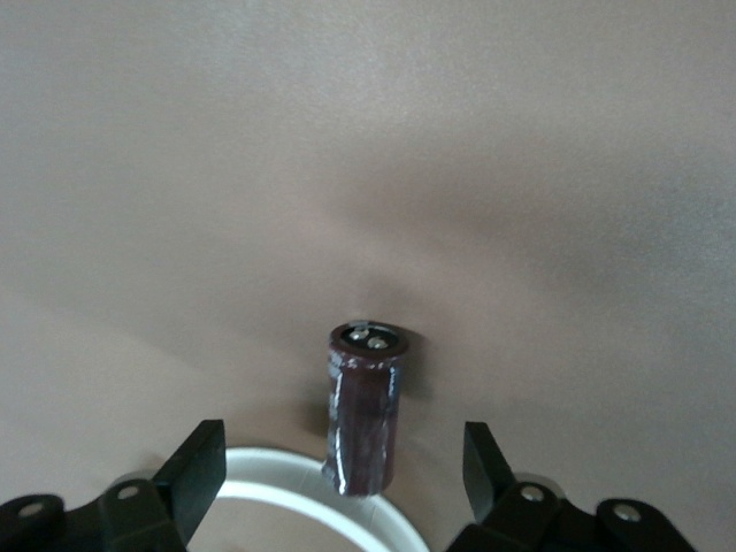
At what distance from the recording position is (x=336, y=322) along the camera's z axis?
7.06 inches

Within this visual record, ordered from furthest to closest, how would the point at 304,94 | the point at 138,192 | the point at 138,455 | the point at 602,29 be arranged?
1. the point at 138,455
2. the point at 138,192
3. the point at 304,94
4. the point at 602,29

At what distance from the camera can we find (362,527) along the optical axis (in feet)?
0.59

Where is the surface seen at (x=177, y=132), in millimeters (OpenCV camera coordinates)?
(-74, -56, 168)

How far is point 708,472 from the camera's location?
0.17m

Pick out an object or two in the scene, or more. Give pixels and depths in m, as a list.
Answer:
- dark brown electrolytic capacitor (366, 408): 0.160 m

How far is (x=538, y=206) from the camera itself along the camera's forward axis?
15.1 cm

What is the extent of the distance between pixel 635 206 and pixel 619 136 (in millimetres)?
23

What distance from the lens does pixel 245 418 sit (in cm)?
20.2

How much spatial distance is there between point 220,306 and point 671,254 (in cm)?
16.9

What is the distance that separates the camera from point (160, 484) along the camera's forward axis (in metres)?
0.12

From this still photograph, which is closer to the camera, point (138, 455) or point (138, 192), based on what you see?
point (138, 192)

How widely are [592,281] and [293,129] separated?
0.388 ft

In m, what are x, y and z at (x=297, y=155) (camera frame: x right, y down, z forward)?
(-0.027, -0.045, 0.162)

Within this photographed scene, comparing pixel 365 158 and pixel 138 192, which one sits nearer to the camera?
pixel 365 158

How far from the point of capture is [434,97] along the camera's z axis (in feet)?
0.48

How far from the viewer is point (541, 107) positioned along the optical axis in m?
0.14

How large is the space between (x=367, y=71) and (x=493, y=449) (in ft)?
0.42
